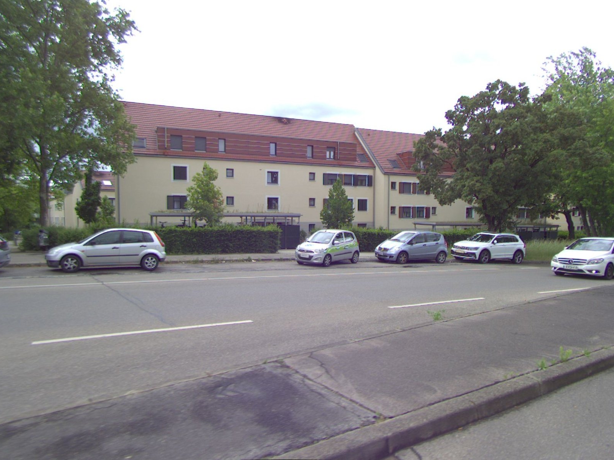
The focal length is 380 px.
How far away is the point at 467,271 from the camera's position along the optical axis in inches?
573

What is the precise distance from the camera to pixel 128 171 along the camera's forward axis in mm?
34933

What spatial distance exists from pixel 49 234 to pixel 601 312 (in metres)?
23.0

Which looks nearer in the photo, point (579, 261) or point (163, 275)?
point (163, 275)

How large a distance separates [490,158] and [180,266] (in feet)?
75.3

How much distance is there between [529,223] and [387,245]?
33828mm

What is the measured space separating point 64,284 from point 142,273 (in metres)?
2.73

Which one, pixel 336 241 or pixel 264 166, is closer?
pixel 336 241

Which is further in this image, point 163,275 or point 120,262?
point 120,262

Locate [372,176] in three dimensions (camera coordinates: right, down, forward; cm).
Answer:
(779, -618, 4622)

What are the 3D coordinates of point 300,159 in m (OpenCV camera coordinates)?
(-0.80, -7.51, 42.00)

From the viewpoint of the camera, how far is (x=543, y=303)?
761cm

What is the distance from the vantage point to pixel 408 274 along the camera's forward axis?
12867mm

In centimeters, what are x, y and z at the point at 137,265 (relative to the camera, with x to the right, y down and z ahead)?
(-618, 126, 1343)

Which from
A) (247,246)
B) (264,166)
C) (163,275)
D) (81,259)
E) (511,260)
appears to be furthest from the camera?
(264,166)

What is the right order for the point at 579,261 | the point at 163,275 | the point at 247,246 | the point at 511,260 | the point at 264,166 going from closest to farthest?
the point at 163,275
the point at 579,261
the point at 511,260
the point at 247,246
the point at 264,166

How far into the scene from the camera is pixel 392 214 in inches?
1793

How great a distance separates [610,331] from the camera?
5.54 meters

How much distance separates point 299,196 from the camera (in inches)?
1669

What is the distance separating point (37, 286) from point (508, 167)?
92.4 feet

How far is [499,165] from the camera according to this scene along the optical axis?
22.8 meters

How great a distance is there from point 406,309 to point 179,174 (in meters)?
33.7

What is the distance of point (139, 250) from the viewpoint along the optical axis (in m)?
13.1
